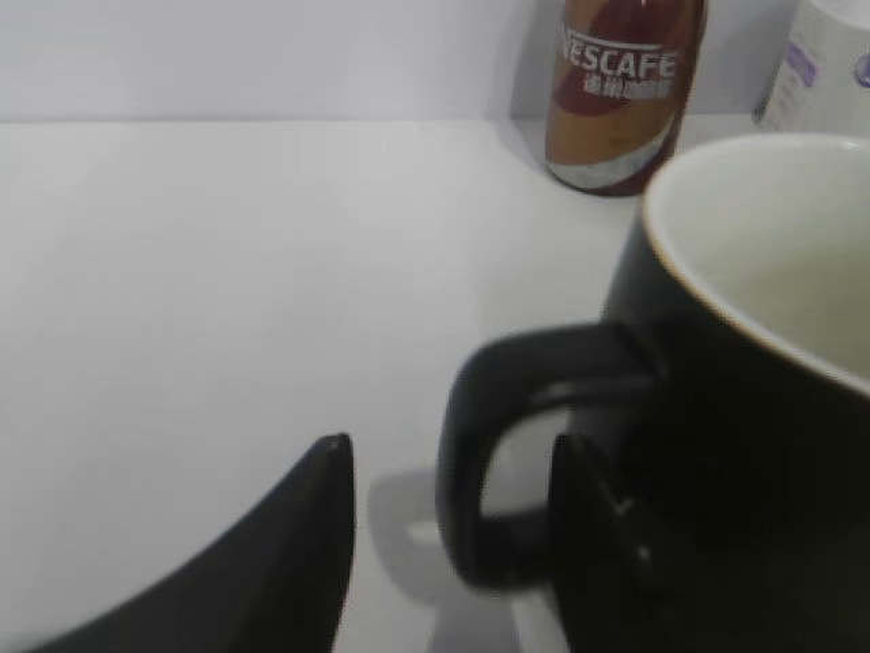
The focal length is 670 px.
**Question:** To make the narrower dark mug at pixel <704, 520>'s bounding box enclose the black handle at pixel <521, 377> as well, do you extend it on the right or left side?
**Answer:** left

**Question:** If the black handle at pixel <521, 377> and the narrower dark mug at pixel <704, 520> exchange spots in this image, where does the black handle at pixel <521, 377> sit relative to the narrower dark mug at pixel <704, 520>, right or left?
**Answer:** right

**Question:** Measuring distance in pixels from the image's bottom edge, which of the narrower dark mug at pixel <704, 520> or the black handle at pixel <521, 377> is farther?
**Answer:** the black handle

